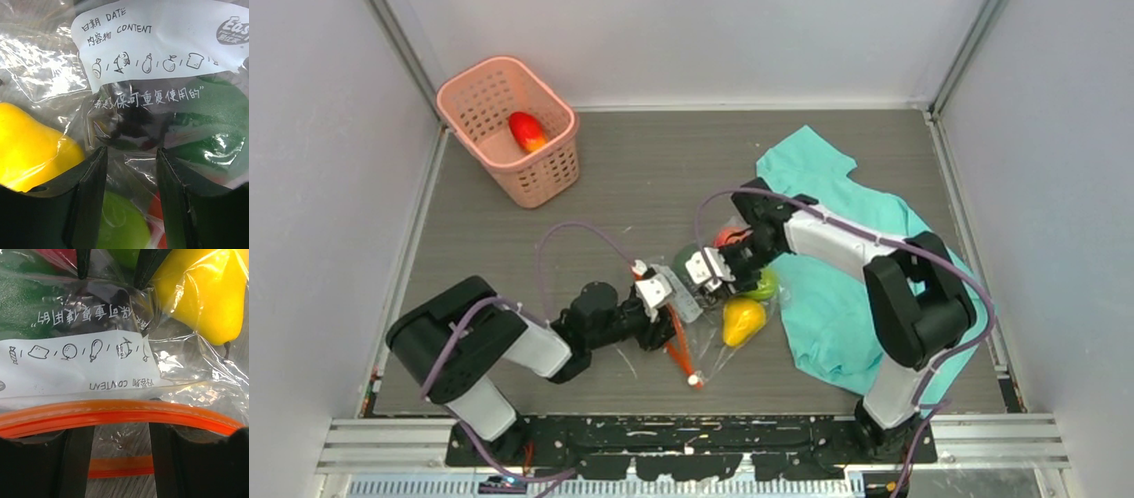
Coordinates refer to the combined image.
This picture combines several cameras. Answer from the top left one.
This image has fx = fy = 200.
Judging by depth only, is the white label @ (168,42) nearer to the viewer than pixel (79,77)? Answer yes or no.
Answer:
yes
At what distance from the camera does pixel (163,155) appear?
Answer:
12.2 cm
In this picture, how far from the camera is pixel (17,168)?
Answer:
13.2 cm
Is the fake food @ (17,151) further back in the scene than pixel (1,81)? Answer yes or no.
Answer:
no
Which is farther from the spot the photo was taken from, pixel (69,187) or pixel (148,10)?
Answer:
pixel (148,10)
